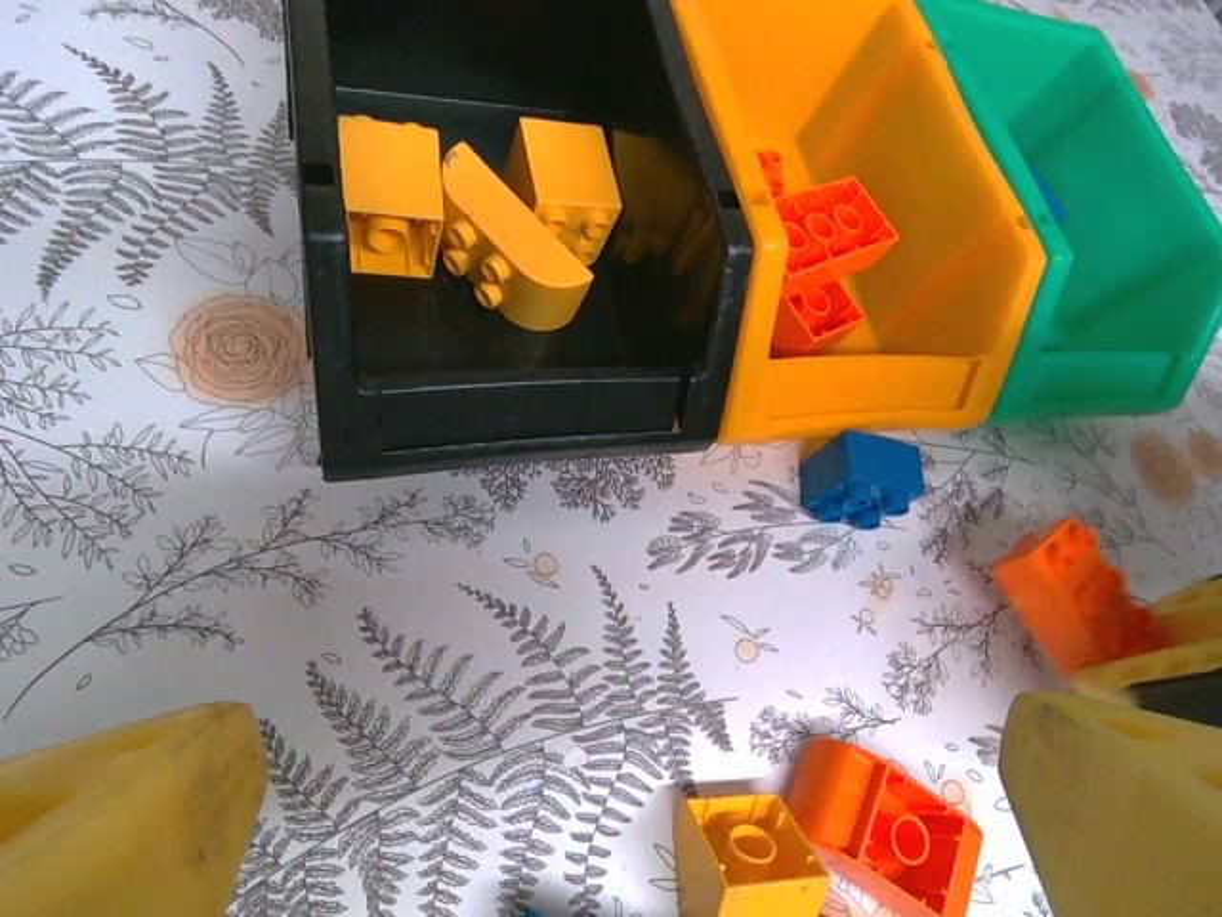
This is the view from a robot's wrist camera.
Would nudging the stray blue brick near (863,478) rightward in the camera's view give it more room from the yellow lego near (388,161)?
Yes.
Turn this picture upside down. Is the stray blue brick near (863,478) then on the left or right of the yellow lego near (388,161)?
Left.
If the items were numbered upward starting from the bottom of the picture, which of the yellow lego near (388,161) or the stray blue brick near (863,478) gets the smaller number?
The stray blue brick.
